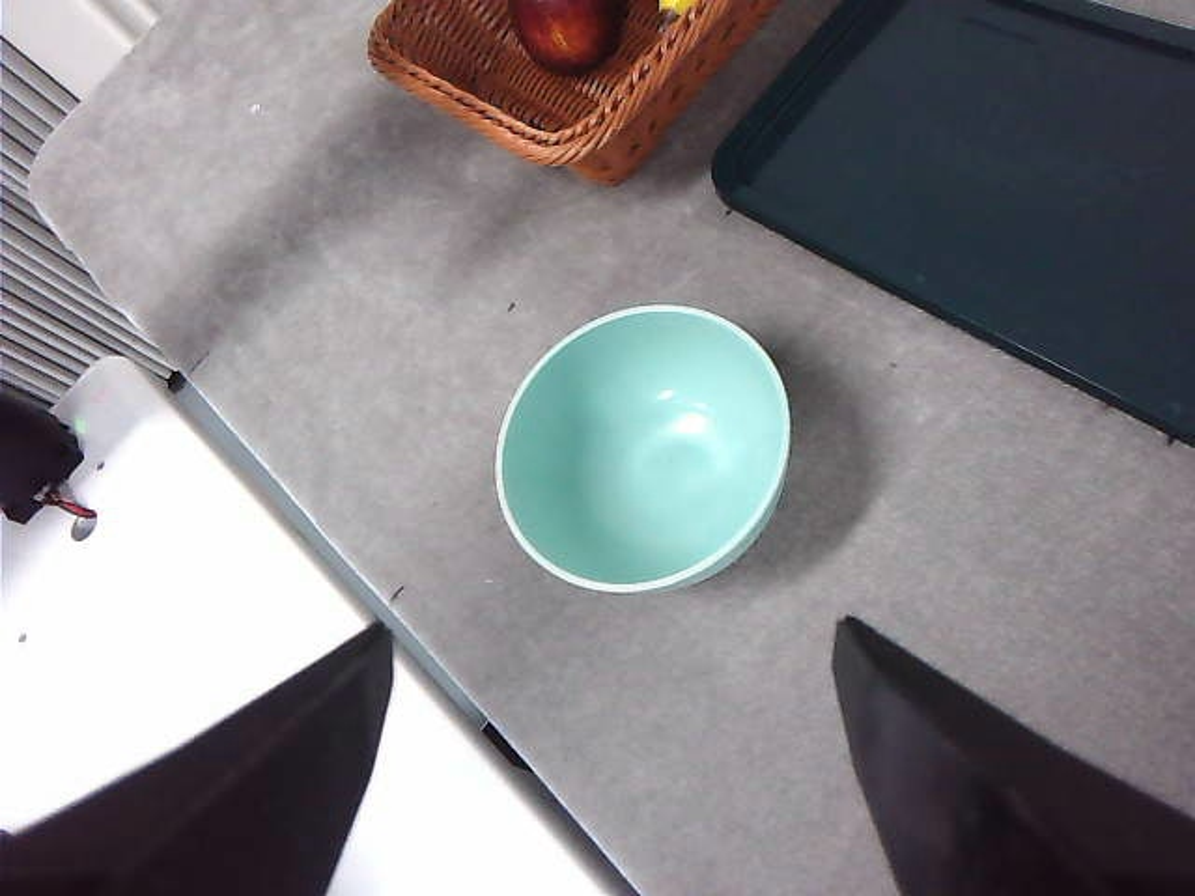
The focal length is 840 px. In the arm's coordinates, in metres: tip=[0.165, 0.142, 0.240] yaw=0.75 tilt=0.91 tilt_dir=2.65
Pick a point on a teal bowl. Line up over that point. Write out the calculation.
Teal bowl: pixel (646, 450)
Where the gripper would land: (842, 788)
Offset right in the image ≈ -0.066 m
Offset up in the image ≈ 0.139 m
Image right, in the arm's axes = (cos(yaw), sin(yaw)) = (cos(0.75), sin(0.75)) = (0.732, 0.682)
Image up, in the arm's axes = (-sin(yaw), cos(yaw)) = (-0.682, 0.732)
Move = offset right · image right + offset up · image up = -0.066 · (0.732, 0.682) + 0.139 · (-0.682, 0.732) = (-0.143, 0.057) m
New position = tip + move = (0.165, 0.142) + (-0.143, 0.057) = (0.022, 0.199) m
Distance to move = √((-0.143)² + 0.057²) = 0.154 m
Lined up to begin with (within 0.02 m)? 0.154 ≥ 0.02, so no
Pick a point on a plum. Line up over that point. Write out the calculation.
Plum: pixel (568, 28)
Where the gripper would land: (842, 788)
Offset right in the image ≈ -0.089 m
Offset up in the image ≈ 0.371 m
Image right, in the arm's axes = (cos(yaw), sin(yaw)) = (cos(0.75), sin(0.75)) = (0.732, 0.682)
Image up, in the arm's axes = (-sin(yaw), cos(yaw)) = (-0.682, 0.732)
Move = offset right · image right + offset up · image up = -0.089 · (0.732, 0.682) + 0.371 · (-0.682, 0.732) = (-0.318, 0.211) m
New position = tip + move = (0.165, 0.142) + (-0.318, 0.211) = (-0.153, 0.353) m
Distance to move = √((-0.318)² + 0.211²) = 0.382 m
Lined up to begin with (within 0.02 m)? 0.382 ≥ 0.02, so no
